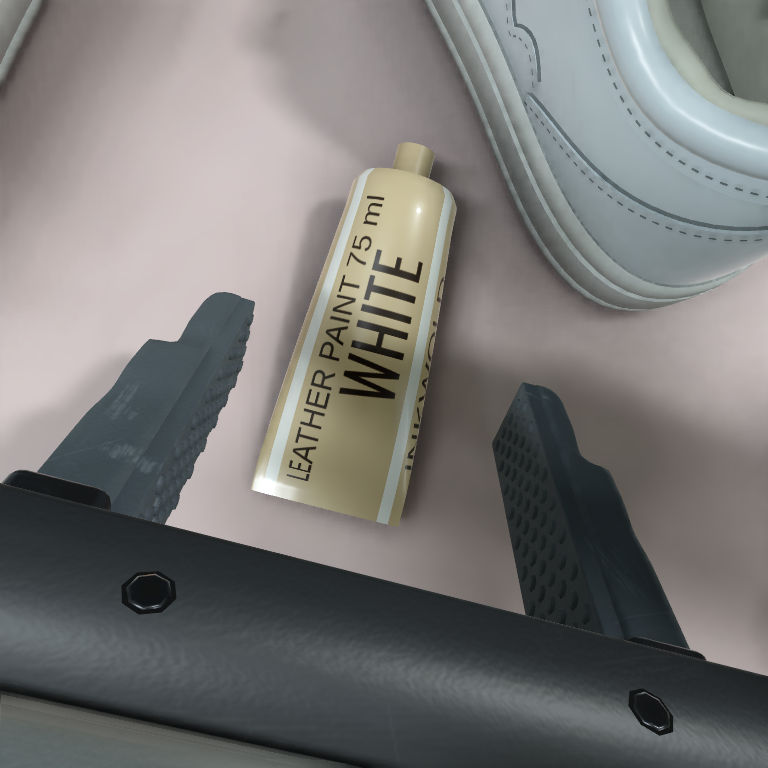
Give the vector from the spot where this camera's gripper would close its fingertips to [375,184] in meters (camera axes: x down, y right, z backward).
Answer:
(-0.057, -0.002, -0.030)

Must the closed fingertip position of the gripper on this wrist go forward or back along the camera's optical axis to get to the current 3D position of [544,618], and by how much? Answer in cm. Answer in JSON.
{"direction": "back", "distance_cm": 4.6}

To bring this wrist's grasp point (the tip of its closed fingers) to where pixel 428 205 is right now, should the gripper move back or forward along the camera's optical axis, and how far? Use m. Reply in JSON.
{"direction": "forward", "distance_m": 0.030}

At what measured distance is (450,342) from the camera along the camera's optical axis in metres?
0.215

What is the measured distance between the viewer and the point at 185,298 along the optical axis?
0.204 meters

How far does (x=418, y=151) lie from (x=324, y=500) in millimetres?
112

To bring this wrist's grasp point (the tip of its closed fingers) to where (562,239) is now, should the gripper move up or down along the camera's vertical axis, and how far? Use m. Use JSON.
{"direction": "up", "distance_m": 0.045}

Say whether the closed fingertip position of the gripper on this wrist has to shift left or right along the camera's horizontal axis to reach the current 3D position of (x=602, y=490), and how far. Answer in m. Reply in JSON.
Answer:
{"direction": "right", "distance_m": 0.043}

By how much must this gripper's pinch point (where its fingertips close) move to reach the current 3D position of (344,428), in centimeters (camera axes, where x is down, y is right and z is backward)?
(1.6, -1.1, -3.9)

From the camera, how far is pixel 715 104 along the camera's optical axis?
0.462 feet

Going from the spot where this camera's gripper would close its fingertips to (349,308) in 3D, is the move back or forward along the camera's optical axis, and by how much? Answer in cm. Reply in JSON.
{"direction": "forward", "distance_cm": 3.2}

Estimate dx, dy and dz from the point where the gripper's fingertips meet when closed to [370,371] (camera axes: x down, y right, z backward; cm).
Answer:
(-0.2, -0.3, -3.3)

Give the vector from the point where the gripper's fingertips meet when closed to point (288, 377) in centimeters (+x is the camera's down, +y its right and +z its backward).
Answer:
(0.0, -2.9, -4.1)

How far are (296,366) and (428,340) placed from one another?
0.136 ft

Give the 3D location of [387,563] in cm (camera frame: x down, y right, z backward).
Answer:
(5.9, 0.1, -20.3)

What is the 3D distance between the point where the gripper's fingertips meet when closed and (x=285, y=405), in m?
0.052

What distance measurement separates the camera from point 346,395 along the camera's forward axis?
0.618ft

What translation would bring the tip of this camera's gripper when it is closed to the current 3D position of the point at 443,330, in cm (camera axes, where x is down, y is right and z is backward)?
(-1.6, 2.1, -6.2)

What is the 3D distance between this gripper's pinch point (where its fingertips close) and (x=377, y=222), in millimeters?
54

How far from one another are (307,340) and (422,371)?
0.120 feet
